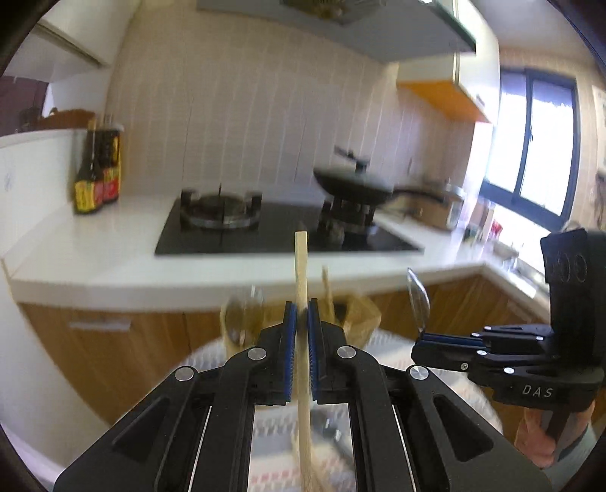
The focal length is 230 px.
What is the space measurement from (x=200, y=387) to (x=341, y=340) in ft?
0.182

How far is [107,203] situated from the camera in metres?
0.529

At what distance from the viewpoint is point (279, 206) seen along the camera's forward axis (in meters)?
0.785

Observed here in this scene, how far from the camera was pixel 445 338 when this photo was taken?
13.1 cm

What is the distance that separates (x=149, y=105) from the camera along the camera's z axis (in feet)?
1.849

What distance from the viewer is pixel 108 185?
1.652ft

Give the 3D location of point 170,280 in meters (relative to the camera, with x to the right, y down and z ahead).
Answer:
(-0.199, 0.045, 0.308)

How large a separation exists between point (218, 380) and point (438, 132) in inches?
60.52

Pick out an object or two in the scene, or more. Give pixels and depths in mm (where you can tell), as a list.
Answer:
- black gas hob [273,231]: 560 mm
- pan [356,186]: 618 mm
- pale wooden chopstick [302,265]: 138 mm
- white kitchen counter [95,273]

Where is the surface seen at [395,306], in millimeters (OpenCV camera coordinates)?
(258, 155, 599)

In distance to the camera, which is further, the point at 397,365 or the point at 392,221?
the point at 392,221

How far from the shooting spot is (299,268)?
0.137 m

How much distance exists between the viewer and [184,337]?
14.50 inches

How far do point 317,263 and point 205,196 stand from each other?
1.220 ft

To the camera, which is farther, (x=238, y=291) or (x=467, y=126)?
(x=467, y=126)

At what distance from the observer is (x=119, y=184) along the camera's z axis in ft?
1.885

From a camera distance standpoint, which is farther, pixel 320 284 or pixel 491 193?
pixel 491 193

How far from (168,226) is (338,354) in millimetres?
511
